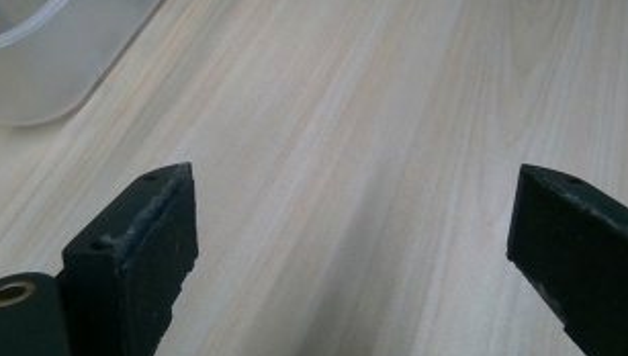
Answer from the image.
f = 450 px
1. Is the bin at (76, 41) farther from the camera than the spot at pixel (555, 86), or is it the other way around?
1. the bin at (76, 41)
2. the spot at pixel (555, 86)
2.
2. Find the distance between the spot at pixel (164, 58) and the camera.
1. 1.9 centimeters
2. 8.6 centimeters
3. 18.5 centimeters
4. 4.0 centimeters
3.
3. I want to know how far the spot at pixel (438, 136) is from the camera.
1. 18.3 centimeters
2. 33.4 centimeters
1.
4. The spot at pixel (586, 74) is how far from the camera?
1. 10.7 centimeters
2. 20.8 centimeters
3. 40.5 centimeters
2.
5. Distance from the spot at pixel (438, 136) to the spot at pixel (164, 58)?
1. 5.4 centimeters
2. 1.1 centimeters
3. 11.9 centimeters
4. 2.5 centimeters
3.
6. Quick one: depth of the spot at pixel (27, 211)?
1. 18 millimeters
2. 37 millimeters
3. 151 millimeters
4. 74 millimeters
3.
